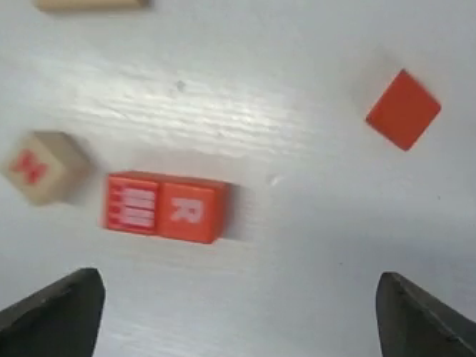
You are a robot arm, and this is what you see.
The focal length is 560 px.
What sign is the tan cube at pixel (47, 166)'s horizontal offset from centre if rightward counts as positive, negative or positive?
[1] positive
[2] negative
[2] negative
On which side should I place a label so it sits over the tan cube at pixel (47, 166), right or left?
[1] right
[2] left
[2] left
